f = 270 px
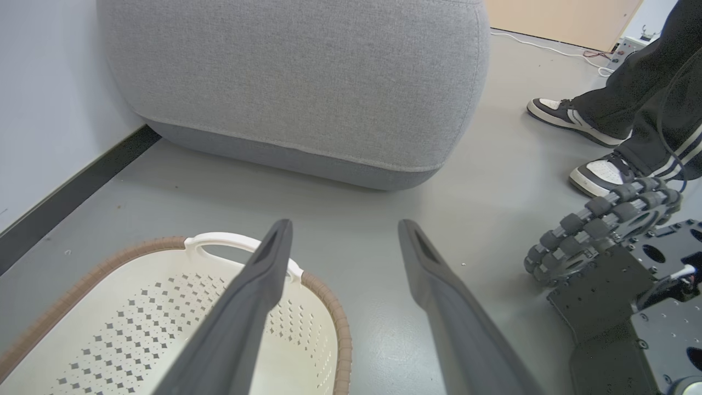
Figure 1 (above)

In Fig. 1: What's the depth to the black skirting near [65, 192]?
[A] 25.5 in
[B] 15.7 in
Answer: B
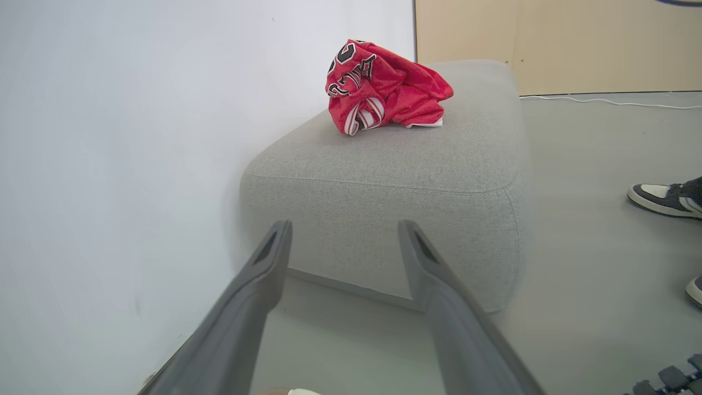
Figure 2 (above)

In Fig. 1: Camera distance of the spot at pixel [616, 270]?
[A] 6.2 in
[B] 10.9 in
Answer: B
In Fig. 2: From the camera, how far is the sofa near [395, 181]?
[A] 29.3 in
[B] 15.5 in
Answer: B
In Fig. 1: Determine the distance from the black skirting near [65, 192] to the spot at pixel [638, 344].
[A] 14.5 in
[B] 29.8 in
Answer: B
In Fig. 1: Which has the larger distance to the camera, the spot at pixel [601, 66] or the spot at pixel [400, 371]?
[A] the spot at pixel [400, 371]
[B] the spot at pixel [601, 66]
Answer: B
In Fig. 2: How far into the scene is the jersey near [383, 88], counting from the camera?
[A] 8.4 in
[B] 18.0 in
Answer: B
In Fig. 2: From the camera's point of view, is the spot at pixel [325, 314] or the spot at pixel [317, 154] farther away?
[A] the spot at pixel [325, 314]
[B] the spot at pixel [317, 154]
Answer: A
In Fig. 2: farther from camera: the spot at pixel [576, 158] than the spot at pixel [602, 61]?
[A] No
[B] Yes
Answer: A
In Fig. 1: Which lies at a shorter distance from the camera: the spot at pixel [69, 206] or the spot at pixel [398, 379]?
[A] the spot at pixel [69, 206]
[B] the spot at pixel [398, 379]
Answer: B
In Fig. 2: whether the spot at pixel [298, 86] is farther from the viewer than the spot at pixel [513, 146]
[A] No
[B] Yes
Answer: B
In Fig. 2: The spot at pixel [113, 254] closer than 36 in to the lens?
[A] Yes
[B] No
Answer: A
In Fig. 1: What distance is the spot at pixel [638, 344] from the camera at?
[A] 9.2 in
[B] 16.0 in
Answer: A
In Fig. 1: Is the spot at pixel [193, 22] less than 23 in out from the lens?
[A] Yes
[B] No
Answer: A
